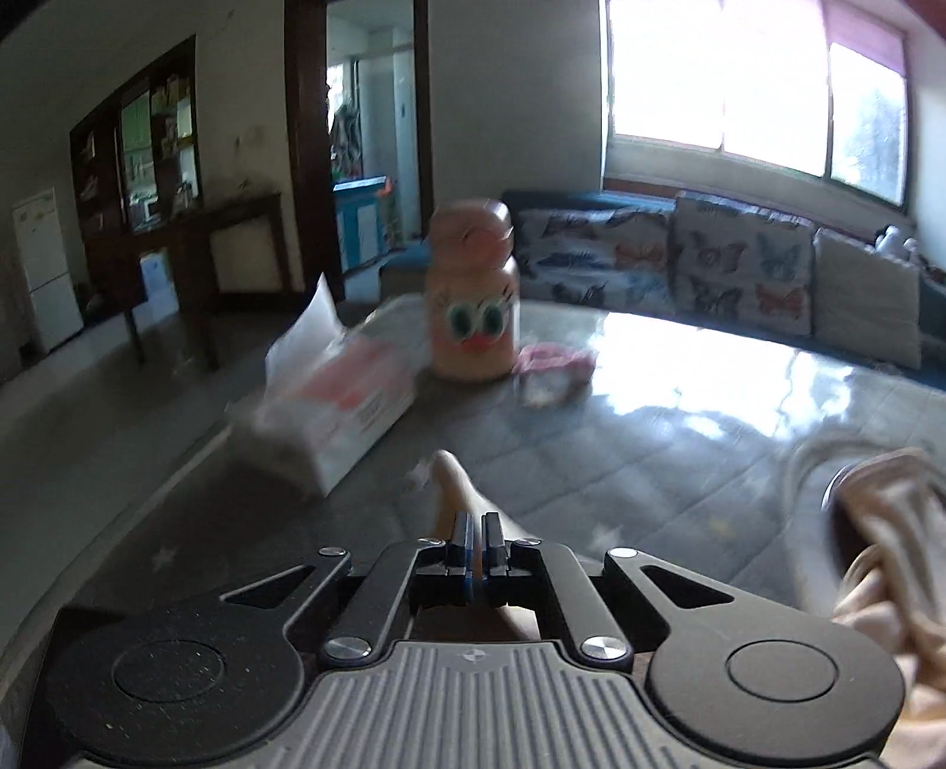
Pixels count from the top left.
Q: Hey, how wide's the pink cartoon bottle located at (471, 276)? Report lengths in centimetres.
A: approximately 7.6cm
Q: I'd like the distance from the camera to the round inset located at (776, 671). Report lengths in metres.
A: approximately 0.046m
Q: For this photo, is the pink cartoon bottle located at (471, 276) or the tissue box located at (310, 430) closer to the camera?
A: the tissue box
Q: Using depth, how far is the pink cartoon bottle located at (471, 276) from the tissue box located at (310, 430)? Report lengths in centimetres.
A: approximately 17.5cm
